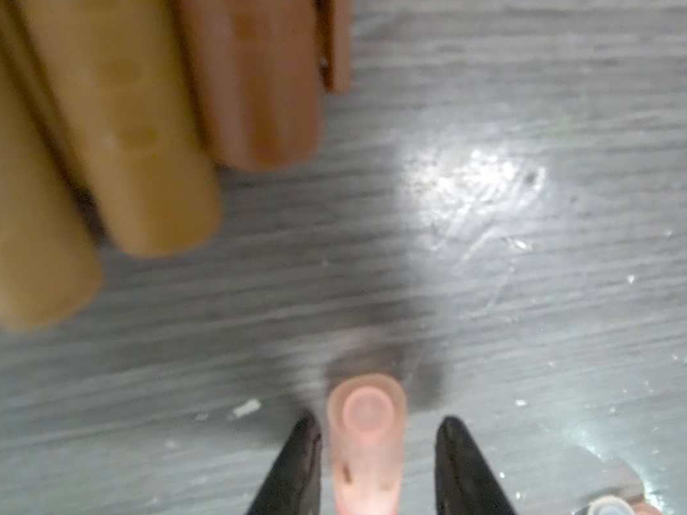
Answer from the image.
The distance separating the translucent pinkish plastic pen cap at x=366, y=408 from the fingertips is 19mm.
